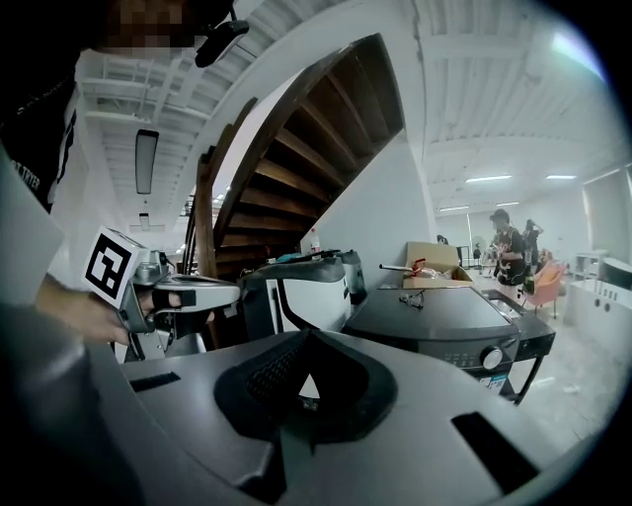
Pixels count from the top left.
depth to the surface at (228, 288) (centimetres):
16.8
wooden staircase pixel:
(317, 148)
